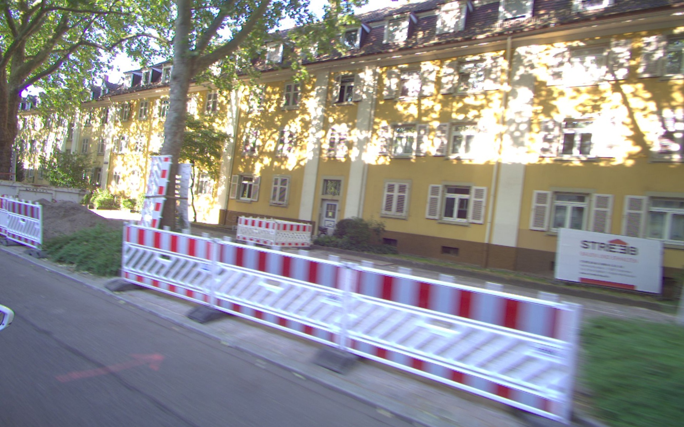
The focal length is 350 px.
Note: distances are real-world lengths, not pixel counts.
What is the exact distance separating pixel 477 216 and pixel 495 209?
79cm

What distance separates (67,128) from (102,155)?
28.0 ft

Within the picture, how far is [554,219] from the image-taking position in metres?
14.5

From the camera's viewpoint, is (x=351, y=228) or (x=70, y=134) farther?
(x=70, y=134)

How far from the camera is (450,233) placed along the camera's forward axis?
16.4 m

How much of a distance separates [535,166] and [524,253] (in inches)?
139

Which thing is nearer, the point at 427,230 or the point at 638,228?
the point at 638,228

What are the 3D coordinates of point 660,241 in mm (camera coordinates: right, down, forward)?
(11473, 624, 12715)

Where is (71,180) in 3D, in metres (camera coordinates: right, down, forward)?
(-24.36, -3.71, 31.45)

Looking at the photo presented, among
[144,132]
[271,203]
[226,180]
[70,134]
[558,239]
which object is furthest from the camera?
[70,134]

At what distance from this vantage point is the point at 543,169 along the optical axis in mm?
14610

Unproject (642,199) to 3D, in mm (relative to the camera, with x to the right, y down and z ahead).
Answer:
(10939, -843, 12865)

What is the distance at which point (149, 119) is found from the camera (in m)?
30.0

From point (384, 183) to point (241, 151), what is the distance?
36.2 ft

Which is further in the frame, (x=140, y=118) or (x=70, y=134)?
(x=70, y=134)

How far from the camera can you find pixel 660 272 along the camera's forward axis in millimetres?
11977

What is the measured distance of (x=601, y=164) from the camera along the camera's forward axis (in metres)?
13.6

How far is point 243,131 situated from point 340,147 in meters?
8.13

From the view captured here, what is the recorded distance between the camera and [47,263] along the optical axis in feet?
24.0

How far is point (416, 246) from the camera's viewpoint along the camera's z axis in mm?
17112

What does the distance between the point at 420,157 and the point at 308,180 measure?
22.2 feet

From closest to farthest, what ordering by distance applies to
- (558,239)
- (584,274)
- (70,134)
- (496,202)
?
(584,274) → (558,239) → (496,202) → (70,134)

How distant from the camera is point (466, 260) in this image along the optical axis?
15875mm
